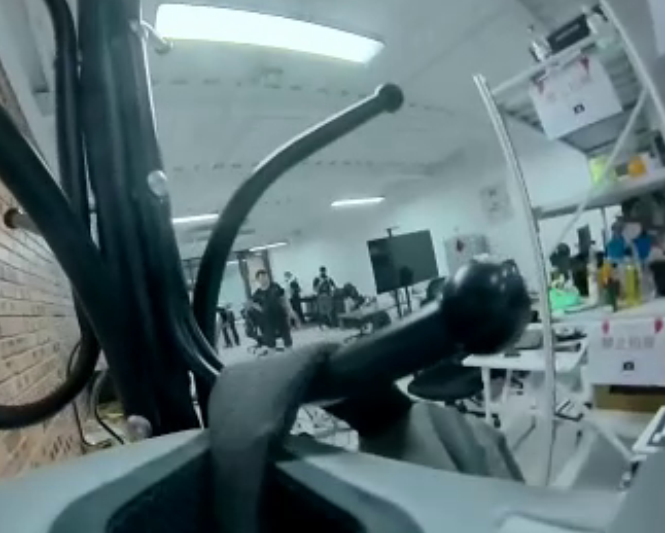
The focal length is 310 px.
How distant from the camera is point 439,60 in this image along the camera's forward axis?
2564 millimetres

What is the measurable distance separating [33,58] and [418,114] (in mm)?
3637

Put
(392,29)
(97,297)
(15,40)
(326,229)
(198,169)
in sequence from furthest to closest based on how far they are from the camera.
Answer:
(326,229) > (198,169) > (392,29) > (15,40) > (97,297)

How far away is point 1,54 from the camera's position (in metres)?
0.614

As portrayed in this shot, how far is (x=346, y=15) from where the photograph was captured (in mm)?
1775

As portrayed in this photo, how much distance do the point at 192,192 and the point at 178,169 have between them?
32.2 centimetres

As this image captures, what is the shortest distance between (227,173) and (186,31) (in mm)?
2631

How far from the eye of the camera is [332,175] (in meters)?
4.369

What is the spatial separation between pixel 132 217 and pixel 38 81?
2213 millimetres

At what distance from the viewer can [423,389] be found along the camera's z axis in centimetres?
227.1

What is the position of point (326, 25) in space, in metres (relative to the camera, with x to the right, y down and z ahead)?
(0.040, -1.121, 1.301)

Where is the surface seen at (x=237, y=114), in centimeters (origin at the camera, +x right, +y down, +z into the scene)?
(-76.7, -136.9, 253.0)

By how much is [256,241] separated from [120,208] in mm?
4073

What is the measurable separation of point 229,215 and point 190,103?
256.6 centimetres

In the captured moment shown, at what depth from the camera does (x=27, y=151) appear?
72 millimetres

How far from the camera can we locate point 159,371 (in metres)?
0.109

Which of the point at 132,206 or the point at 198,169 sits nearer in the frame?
the point at 132,206

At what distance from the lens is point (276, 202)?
416.0 cm

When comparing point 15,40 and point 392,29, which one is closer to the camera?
point 15,40

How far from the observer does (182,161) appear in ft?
9.972

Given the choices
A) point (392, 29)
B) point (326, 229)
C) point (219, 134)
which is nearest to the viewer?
point (392, 29)

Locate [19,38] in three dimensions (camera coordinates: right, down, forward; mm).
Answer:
(-1343, -1159, 789)

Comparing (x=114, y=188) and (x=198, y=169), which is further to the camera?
(x=198, y=169)
